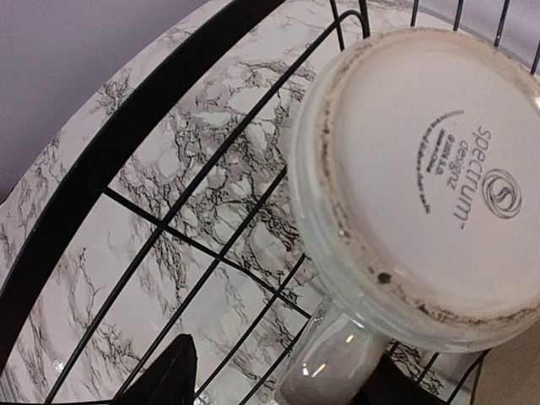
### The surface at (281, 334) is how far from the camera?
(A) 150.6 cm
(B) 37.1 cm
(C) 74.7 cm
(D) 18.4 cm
D

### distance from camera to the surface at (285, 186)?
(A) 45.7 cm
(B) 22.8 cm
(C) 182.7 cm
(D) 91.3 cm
B

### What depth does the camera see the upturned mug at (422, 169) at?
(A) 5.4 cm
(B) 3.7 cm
A

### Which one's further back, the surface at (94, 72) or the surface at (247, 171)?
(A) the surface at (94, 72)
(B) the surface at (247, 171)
A

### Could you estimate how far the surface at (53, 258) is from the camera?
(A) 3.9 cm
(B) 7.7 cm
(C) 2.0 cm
B

